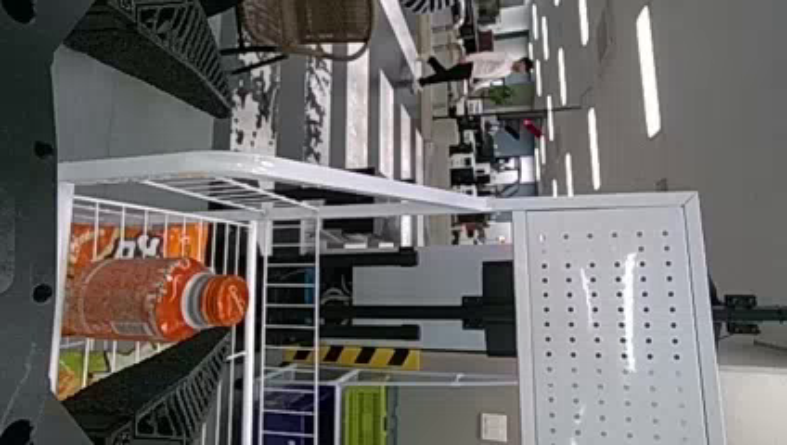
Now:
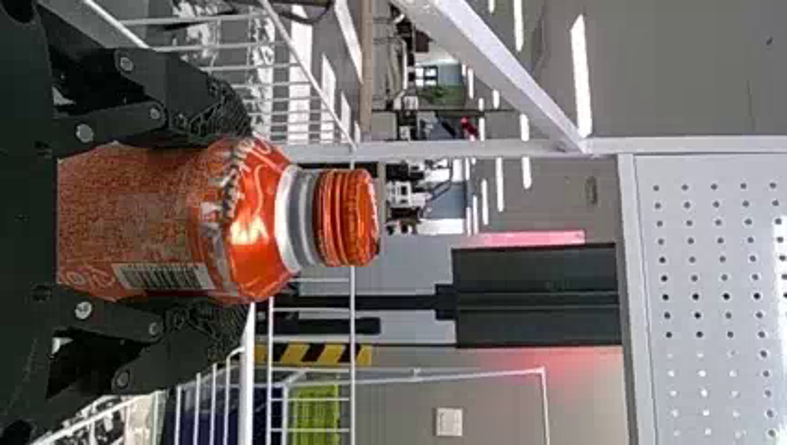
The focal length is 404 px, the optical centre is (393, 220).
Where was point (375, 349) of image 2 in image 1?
[423, 353]
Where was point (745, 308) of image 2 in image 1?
[609, 334]
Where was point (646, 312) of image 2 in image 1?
[531, 338]
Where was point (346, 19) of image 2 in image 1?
[403, 32]
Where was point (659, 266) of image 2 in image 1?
[543, 299]
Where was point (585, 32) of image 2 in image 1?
[651, 25]
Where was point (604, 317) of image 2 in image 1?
hidden
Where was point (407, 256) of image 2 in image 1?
[451, 266]
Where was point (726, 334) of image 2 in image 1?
[595, 355]
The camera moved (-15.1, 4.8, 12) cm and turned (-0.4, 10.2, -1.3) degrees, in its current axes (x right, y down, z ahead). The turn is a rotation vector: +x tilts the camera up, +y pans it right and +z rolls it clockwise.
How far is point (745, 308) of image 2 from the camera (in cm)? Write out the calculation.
In image 1: (609, 334)
Lens distortion: small
With the camera's turn undone = (609, 334) rotated by (0.4, -10.2, 1.3) degrees = (521, 327)
Parallax in x = 521 - 745 = -224 px
Pixels from centre = 521 - 393 = 128 px
Depth = (focal length · move right - pixels from centre · move ahead) / parallax = (404 · (-15.1) - 128 · 12) / (-224) = (-6100.4 - 1536) / (-224) = -7636.4 / (-224) = 34.1 cm
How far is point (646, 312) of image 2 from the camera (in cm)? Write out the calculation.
In image 1: (531, 338)
Lens distortion: small
With the camera's turn undone = (531, 338) rotated by (0.4, -10.2, 1.3) degrees = (452, 332)
Parallax in x = 452 - 646 = -194 px
Pixels from centre = 452 - 393 = 59 px
Depth = (focal length · move right - pixels from centre · move ahead) / parallax = (404 · (-15.1) - 59 · 12) / (-194) = (-6100.4 - 708) / (-194) = -6808.4 / (-194) = 35.1 cm
